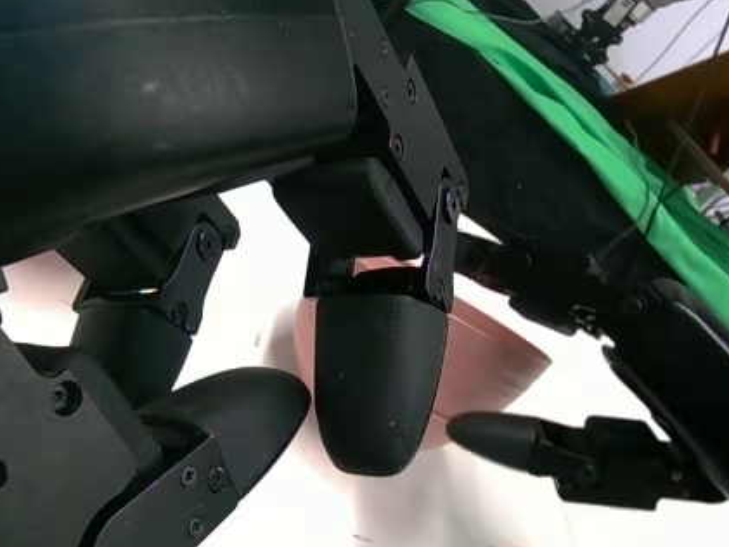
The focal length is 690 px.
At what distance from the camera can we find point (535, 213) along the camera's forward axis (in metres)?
0.951

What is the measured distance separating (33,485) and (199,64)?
5.4cm

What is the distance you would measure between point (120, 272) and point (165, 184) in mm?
70

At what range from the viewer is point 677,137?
1.112 metres

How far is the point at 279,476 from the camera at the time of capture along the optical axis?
0.946ft

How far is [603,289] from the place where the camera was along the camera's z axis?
256mm

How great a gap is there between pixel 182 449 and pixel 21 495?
2.7cm

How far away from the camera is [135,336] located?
0.433 ft

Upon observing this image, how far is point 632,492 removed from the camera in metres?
0.264

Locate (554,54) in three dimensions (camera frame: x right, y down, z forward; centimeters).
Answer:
(33.5, -38.4, 122.4)

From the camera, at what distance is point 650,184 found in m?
0.994

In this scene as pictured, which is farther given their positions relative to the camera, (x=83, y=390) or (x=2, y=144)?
(x=83, y=390)

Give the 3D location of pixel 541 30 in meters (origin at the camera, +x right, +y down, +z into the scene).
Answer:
(0.323, -0.444, 1.276)

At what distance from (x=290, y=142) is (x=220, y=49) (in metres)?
0.015

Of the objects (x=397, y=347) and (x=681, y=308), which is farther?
(x=681, y=308)

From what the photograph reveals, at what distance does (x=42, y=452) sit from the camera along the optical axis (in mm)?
84

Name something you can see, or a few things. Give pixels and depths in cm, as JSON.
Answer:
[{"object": "pink bowl", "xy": [492, 362], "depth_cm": 29.0}]

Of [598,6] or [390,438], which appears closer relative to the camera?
[390,438]
